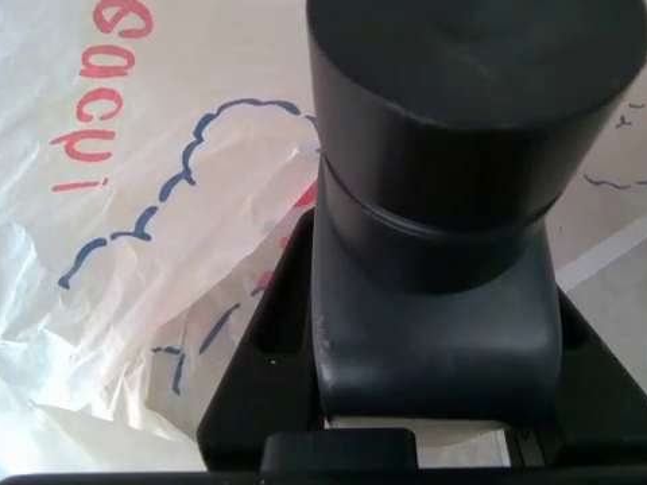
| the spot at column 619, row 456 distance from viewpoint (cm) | 6.5 |
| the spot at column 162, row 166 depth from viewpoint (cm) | 13.3 |
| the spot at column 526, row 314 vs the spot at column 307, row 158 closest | spot at column 526, row 314 |
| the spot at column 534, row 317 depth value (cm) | 6.7 |
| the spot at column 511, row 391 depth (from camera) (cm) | 6.8 |
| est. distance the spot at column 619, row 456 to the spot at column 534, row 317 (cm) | 2.5 |
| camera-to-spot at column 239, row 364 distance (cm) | 8.0 |
